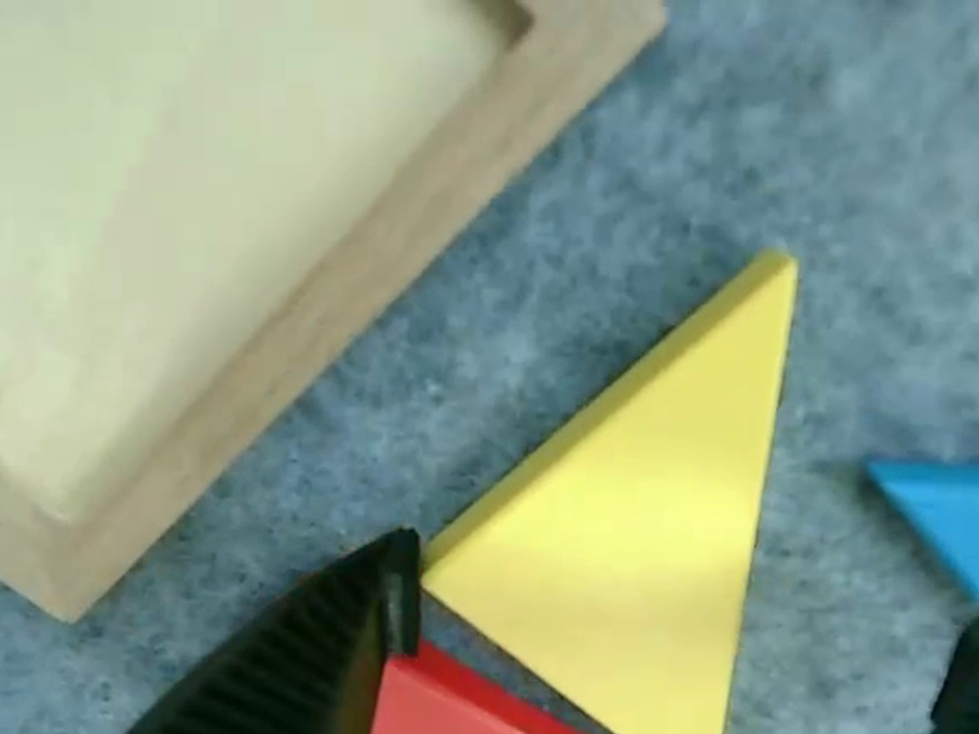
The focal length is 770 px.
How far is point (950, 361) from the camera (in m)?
0.106
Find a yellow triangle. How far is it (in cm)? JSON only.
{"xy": [603, 561], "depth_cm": 11.2}
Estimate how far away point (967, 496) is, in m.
0.106
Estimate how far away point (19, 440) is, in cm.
11.7
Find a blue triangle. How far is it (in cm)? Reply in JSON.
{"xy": [947, 501], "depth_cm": 10.7}
